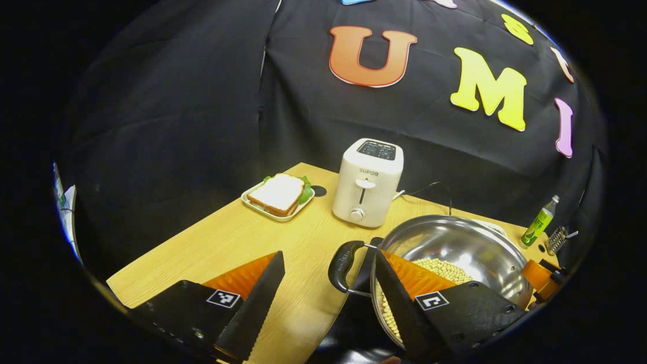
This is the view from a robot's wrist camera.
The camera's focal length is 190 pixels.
Question: Need depth of the point at column 333, row 130 from the camera. Answer in metres.
Answer: 0.617 m

Question: Estimate the camera's range to the point at column 260, row 243. Answer in metres.
Answer: 0.295 m

Question: distance camera the point at column 349, row 45
Answer in metres.
Answer: 0.462 m

Question: From this vantage point, how far off is the point at column 351, row 149, in metres?
Answer: 0.376 m

Question: From where this photo was taken, how far away is the point at column 406, row 281, in metres?
Answer: 0.091 m

Question: Report the point-to-point distance between the point at column 260, row 243 and the point at column 440, row 67. Answer in metres.
Answer: 0.732 m

